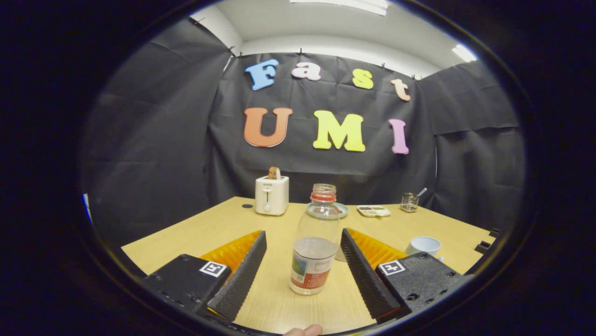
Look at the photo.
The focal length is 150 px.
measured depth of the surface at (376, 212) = 643 millimetres
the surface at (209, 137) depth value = 877 millimetres
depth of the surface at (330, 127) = 931 millimetres
